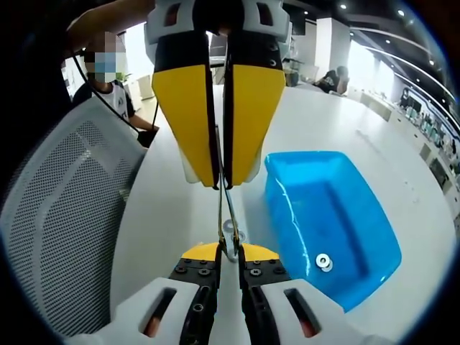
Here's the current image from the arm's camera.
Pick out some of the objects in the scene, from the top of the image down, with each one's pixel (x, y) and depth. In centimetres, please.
metal washer: [228, 227], 15.6 cm
blue plastic tray: [333, 233], 13.9 cm
metal washer: [323, 261], 11.7 cm

